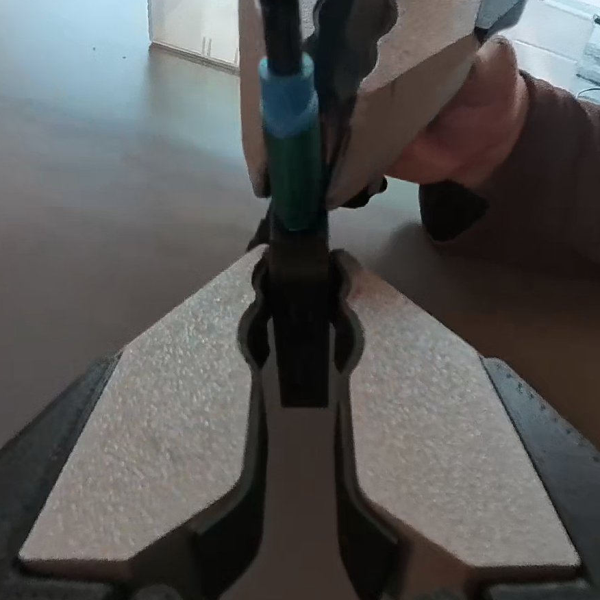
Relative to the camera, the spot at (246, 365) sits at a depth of 9.4 cm.
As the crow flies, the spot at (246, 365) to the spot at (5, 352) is 15.1 cm.
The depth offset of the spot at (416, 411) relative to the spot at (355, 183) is -4.2 cm.
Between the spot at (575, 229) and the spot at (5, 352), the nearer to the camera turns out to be the spot at (5, 352).
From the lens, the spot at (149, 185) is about 28.9 cm away.
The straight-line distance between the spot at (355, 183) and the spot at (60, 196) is 19.1 cm.
